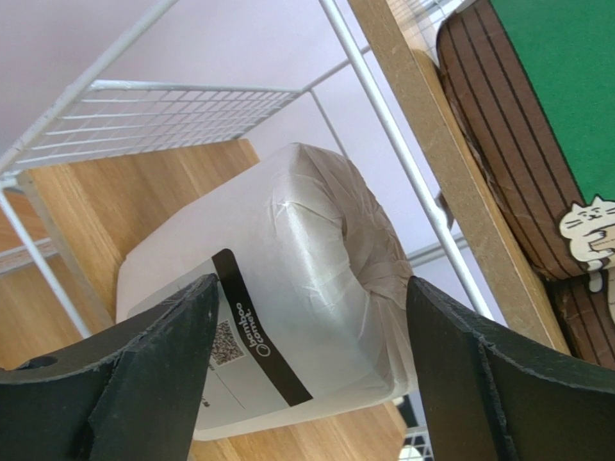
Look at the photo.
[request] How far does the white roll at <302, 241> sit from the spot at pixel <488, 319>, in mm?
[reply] 57
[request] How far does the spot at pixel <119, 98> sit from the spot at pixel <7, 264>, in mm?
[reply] 302
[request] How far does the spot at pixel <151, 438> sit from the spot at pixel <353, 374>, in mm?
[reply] 68
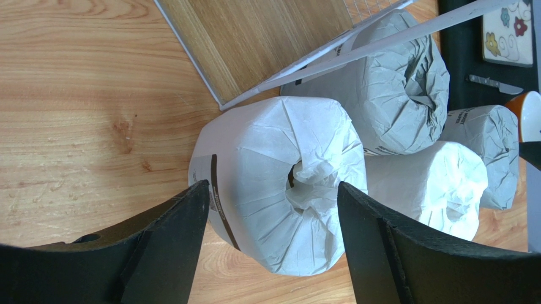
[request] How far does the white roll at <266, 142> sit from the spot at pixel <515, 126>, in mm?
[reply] 315
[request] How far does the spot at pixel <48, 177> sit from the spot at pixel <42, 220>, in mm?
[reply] 29
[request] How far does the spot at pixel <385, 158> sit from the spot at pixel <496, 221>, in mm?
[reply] 445
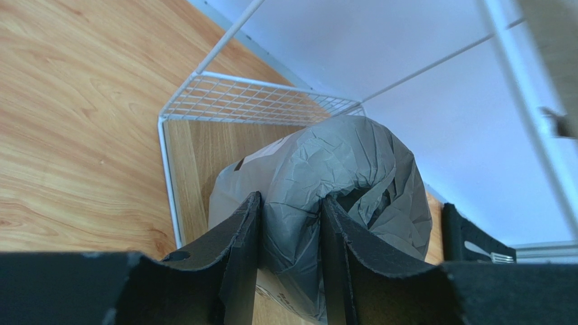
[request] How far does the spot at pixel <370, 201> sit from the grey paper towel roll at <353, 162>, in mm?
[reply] 21
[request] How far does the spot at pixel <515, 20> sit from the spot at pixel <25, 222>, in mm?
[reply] 261
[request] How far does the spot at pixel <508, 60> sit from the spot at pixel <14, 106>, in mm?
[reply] 270
